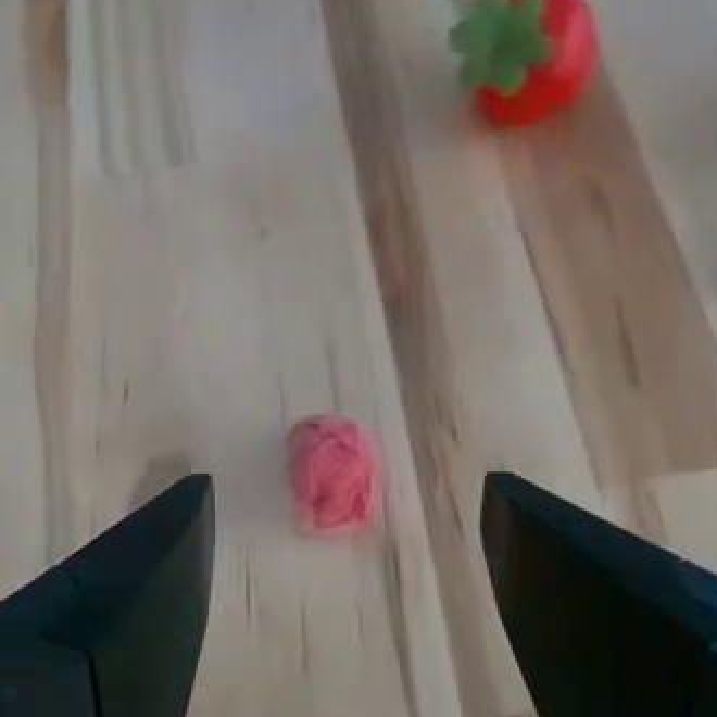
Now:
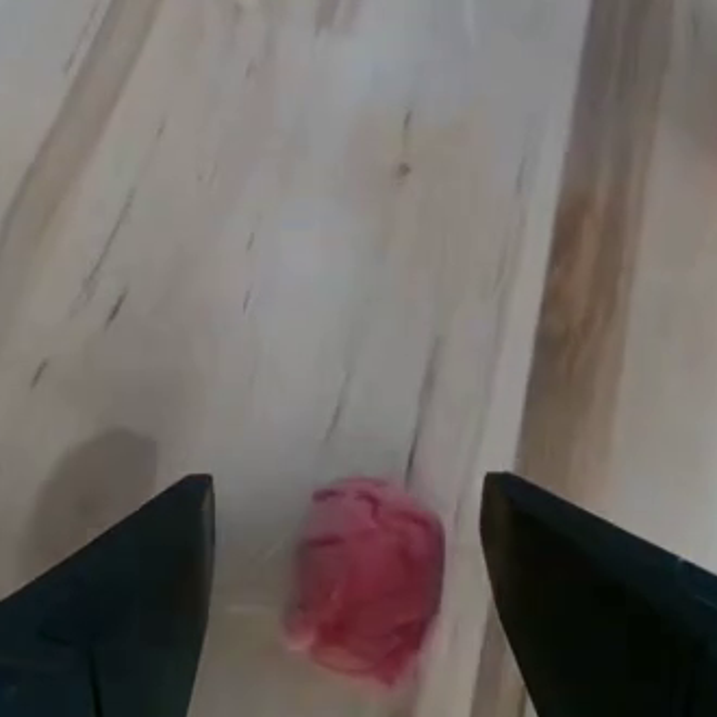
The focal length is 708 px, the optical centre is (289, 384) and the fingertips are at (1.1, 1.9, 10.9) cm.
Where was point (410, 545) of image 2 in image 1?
[345, 440]
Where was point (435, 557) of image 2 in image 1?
[362, 442]
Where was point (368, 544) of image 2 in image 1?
[320, 449]
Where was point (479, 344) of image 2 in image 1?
[350, 317]
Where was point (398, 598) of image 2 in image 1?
[349, 470]
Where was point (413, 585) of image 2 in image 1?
[355, 460]
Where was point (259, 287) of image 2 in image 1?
[205, 341]
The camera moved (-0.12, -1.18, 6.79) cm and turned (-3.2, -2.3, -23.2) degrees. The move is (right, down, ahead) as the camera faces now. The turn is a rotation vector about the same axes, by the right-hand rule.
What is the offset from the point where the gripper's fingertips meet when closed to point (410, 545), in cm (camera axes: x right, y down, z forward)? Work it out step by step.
In image 1: (345, 440)
Lens distortion: small
Without the rotation = (345, 440) rotated by (3.2, 2.3, 23.2) degrees = (354, 425)
Shift in y = 425 - 545 = -120 px
Pixels from centre = 425 - 384 = 41 px
Depth = (focal length * move down - pixels from centre * move ahead) / shift = (708 * (-1.18) - 41 * 6.79) / (-120) = (-835.44 - 278.39) / (-120) = -1113.83 / (-120) = 9.3 cm
Right of the camera = (x - centre x) * depth / focal length = (410 - 289) * 9.3 / 708 = 1.6 cm
Down from the camera = (y - centre y) * depth / focal length = (545 - 384) * 9.3 / 708 = 2.1 cm
Offset = (right, down, depth) - fingertips = (1.6, 2.1, 9.3) - (1.1, 1.9, 10.9) = (0.5, 0.2, -1.6) cm
Would closing now pinch that exact spot? yes
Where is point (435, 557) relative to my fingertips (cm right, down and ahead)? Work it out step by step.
In image 1: (362, 442)
Lens distortion: small
Without the rotation = (362, 442) rotated by (3.2, 2.3, 23.2) degrees = (369, 433)
Shift in y = 433 - 557 = -124 px
Pixels from centre = 433 - 384 = 49 px
Depth = (focal length * move down - pixels from centre * move ahead) / shift = (708 * (-1.18) - 49 * 6.79) / (-124) = (-835.44 - 332.71) / (-124) = -1168.15 / (-124) = 9.4 cm
Right of the camera = (x - centre x) * depth / focal length = (435 - 289) * 9.4 / 708 = 1.9 cm
Down from the camera = (y - centre y) * depth / focal length = (557 - 384) * 9.4 / 708 = 2.3 cm
Offset = (right, down, depth) - fingertips = (1.9, 2.3, 9.4) - (1.1, 1.9, 10.9) = (0.8, 0.4, -1.5) cm
Would closing now pinch that exact spot? yes
